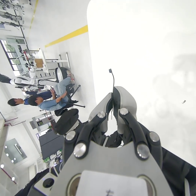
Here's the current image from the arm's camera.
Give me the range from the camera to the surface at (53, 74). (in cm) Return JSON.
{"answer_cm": 328.5}
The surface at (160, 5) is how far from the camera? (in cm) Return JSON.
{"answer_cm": 17.1}
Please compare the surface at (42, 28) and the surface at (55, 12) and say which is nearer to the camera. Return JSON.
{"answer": "surface at (55, 12)"}
